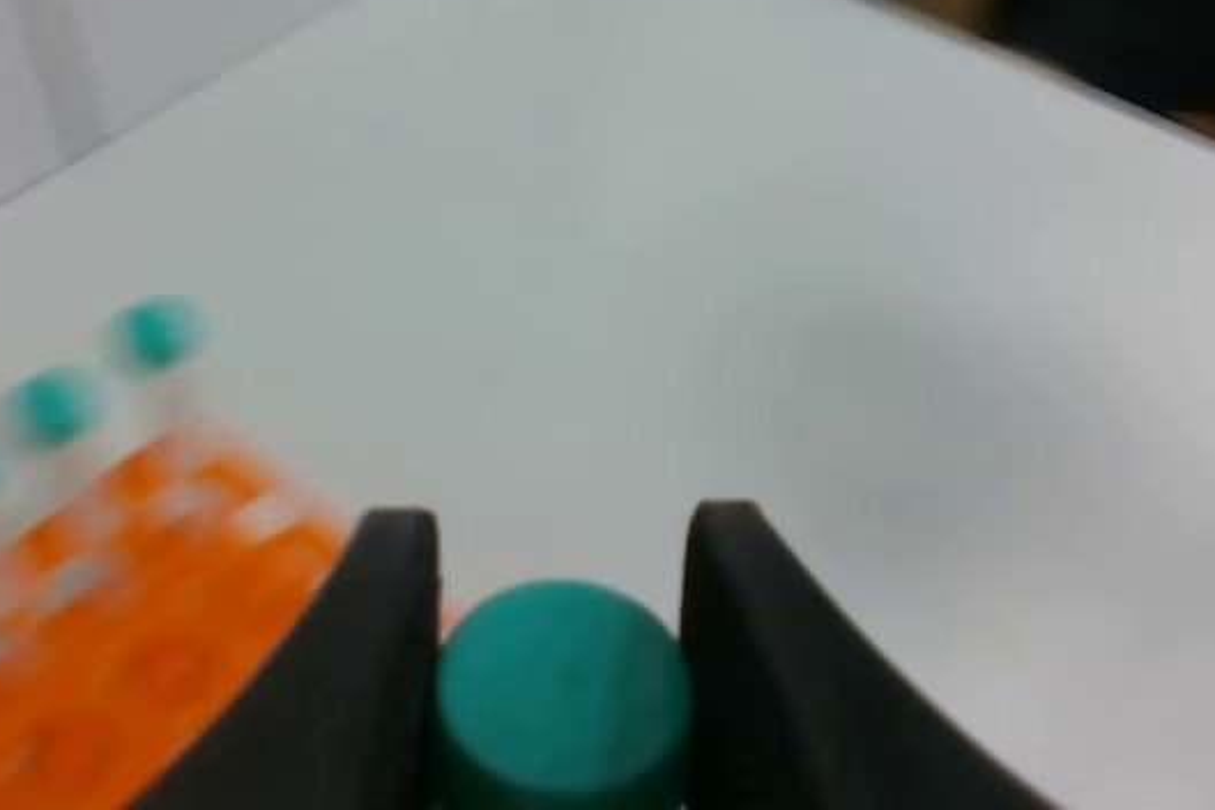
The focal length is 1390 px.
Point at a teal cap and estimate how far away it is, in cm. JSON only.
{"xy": [564, 682], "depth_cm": 11.1}
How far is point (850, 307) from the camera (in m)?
0.58
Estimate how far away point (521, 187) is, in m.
0.62
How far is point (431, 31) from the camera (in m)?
0.70
